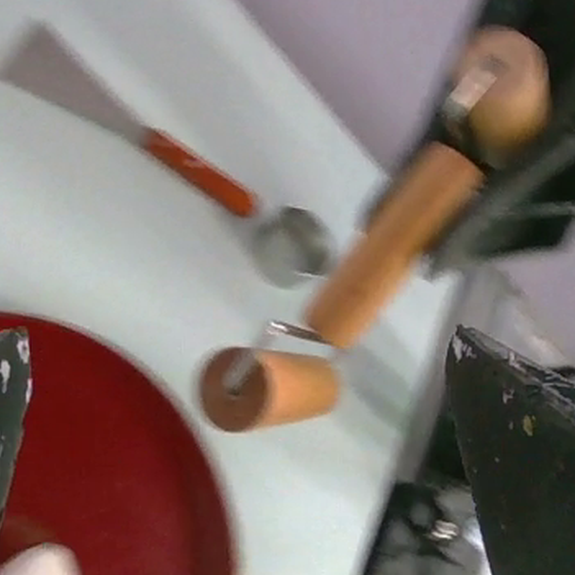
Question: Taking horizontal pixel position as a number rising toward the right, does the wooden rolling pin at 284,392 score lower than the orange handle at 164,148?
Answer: no

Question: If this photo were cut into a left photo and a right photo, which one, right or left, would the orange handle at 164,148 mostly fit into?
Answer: left

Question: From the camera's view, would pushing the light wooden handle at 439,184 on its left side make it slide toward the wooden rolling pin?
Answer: no

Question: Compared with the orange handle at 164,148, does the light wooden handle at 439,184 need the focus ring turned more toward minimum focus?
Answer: yes

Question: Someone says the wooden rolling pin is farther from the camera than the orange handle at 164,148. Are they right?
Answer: no

